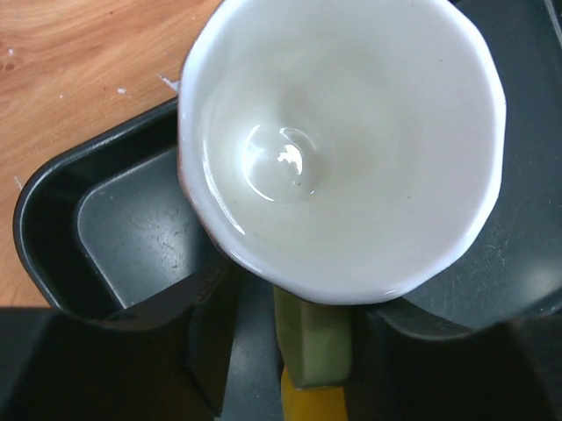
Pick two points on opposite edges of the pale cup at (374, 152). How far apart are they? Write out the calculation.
Actual size: about 8.2 cm
Opposite edges: (179, 152), (502, 152)
Size in pixels = 502 - 179 = 323 px
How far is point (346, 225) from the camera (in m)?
0.105
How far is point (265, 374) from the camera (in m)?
0.197
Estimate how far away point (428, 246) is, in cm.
9.1
